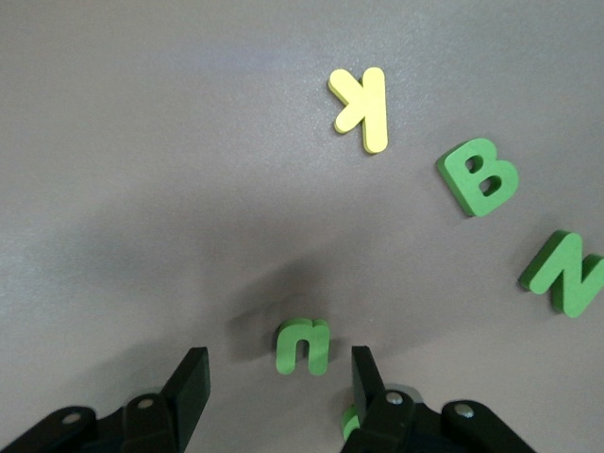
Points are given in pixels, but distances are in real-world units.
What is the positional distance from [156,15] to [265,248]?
4.10 inches

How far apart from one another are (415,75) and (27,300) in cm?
19.4

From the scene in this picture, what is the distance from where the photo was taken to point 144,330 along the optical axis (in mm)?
164

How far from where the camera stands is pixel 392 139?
6.14 inches

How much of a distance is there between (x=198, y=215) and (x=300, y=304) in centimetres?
6.0

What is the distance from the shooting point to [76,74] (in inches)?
5.77

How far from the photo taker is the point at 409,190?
160 millimetres

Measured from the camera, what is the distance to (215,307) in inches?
6.45

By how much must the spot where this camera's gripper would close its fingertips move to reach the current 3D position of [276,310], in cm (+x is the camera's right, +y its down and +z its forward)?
(-0.2, -2.2, 0.2)

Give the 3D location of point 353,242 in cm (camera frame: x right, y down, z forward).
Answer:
(2.2, 0.6, 16.2)

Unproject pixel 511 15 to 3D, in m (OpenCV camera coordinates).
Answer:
(0.086, -0.088, 0.150)

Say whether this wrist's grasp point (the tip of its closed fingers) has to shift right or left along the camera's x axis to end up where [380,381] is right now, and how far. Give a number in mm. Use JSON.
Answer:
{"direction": "right", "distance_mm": 37}

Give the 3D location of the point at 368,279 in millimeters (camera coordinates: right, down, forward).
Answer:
(29, 23, 165)

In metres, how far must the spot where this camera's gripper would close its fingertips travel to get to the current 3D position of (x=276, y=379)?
0.014

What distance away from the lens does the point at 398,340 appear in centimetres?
17.0

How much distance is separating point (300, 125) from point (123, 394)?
0.147 meters

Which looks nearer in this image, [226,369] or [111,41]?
[111,41]

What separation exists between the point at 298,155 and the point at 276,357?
0.303ft

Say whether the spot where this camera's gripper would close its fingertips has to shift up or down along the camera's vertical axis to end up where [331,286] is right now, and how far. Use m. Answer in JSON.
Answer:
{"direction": "up", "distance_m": 0.033}

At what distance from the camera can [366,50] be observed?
150mm

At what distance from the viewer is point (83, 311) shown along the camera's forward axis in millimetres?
162

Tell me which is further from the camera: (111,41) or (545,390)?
(545,390)

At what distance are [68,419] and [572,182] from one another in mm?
209

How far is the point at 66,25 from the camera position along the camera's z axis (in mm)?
143
